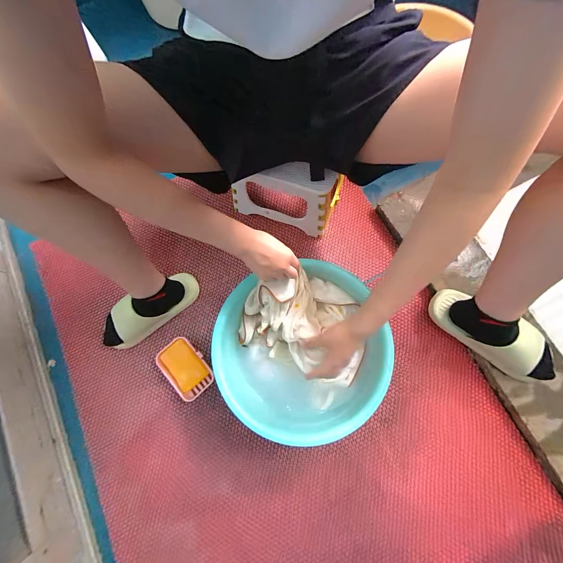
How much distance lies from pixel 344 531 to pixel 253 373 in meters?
0.367

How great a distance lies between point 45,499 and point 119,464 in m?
0.118

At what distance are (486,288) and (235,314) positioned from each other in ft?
1.485

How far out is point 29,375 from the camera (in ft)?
1.825

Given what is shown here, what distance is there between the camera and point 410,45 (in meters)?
0.315

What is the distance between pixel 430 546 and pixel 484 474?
0.178 metres

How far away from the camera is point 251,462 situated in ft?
1.790

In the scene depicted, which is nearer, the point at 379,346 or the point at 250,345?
the point at 379,346

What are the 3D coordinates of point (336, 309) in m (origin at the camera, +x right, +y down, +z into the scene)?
(0.114, 0.057, 0.527)

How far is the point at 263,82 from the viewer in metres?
0.358

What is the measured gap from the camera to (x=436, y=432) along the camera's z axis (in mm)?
554

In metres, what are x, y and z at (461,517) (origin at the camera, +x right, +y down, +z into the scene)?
(0.360, 0.471, 0.512)

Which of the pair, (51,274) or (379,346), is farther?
(51,274)

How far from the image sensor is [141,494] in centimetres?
53.7

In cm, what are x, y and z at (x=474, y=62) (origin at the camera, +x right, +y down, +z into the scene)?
(14.9, -17.0, 19.8)

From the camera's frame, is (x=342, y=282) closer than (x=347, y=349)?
No

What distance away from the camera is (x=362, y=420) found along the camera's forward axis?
1.416 ft

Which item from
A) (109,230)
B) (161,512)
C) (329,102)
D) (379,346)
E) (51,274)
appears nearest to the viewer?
(329,102)

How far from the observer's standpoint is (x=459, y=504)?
0.518 meters

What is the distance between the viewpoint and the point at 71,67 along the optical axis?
0.220 m

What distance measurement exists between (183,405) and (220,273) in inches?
12.50

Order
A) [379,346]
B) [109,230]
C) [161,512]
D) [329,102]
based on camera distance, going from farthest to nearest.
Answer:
1. [161,512]
2. [379,346]
3. [109,230]
4. [329,102]

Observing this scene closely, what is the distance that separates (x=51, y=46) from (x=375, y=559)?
2.867 ft
